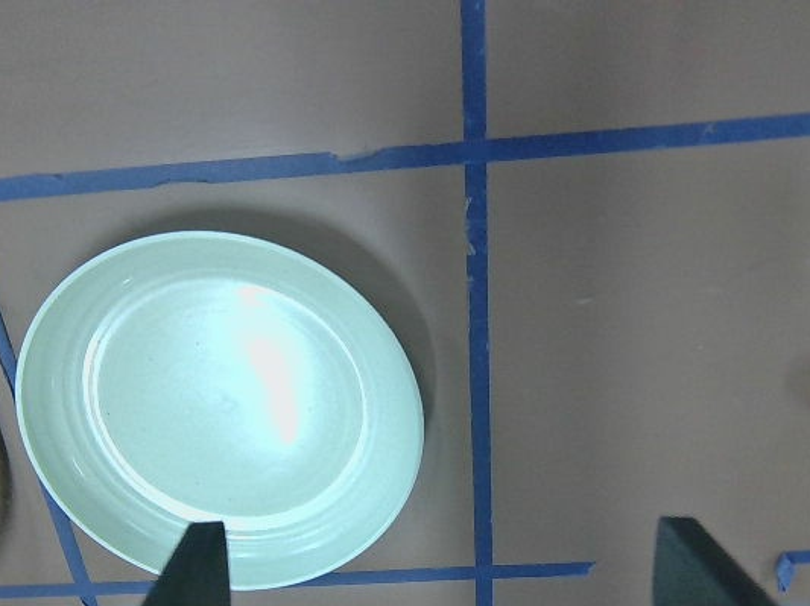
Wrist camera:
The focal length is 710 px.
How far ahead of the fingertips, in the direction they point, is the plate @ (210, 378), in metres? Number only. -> 0.193
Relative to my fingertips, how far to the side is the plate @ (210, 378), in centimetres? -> left: 10.4
